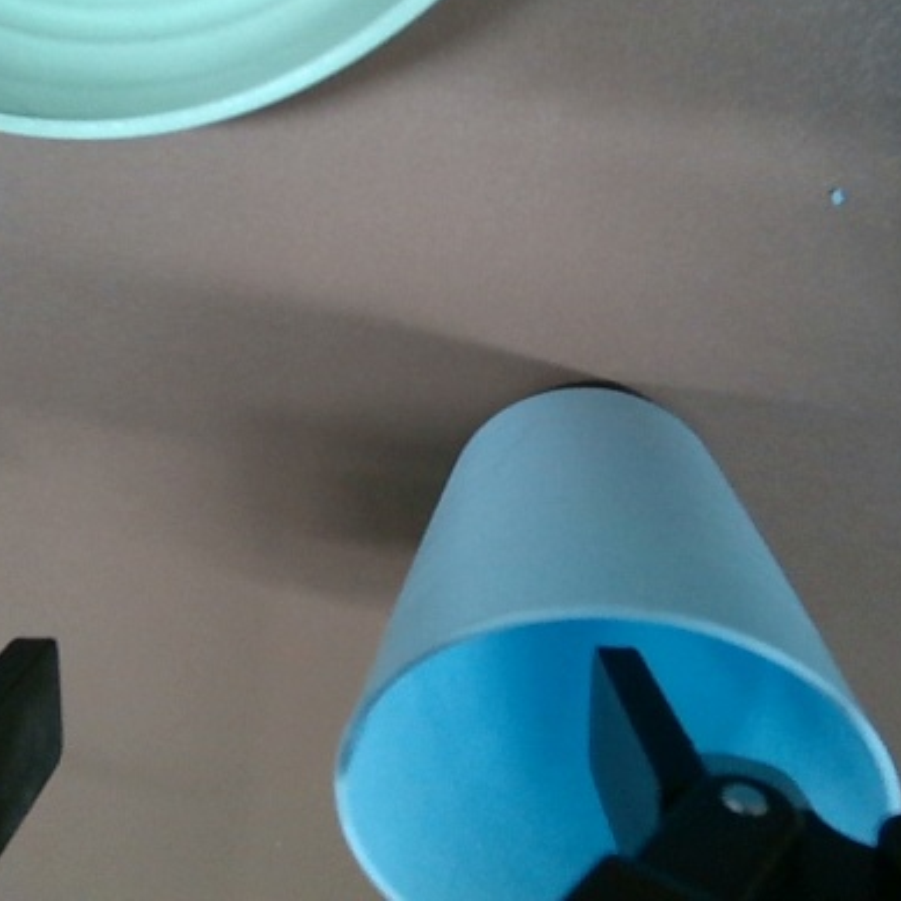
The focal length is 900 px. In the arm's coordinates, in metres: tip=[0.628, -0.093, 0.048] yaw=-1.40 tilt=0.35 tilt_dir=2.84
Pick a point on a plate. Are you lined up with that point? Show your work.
Plate: pixel (80, 19)
Where the gripper would land: (374, 533)
Error right in the picture ~ -0.049 m
Error up in the picture ~ 0.115 m
Picture right, in the arm's axes = (cos(yaw), sin(yaw)) = (cos(-1.40), sin(-1.40)) = (0.170, -0.985)
Picture up, in the arm's axes = (-sin(yaw), cos(yaw)) = (0.985, 0.170)
Move = error right * picture right + error up * picture up = -0.049 * (0.170, -0.985) + 0.115 * (0.985, 0.170) = (0.105, 0.068) m
Goal = tip + move = (0.628, -0.093) + (0.105, 0.068) = (0.733, -0.025) m
Distance to move = sqrt(0.105**2 + 0.068**2) = 0.125 m
Lined up (within 0.02 m)? 0.125 >= 0.02, so no
